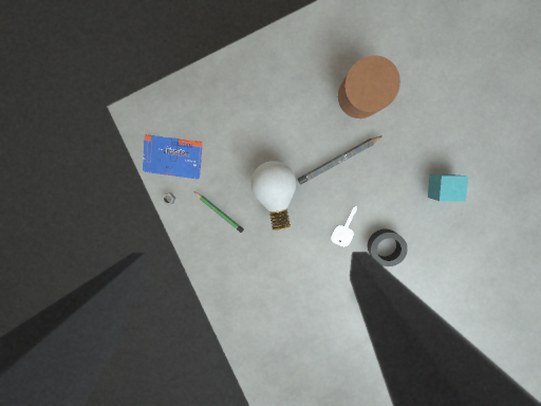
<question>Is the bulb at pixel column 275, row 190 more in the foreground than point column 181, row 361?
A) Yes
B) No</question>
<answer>A</answer>
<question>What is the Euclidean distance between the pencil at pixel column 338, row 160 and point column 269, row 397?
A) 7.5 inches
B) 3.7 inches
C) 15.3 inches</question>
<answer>C</answer>
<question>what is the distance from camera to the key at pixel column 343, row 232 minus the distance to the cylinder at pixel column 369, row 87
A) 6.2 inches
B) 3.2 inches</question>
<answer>B</answer>
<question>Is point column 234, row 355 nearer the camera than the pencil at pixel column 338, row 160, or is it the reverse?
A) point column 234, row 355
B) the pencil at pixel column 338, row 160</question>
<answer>B</answer>
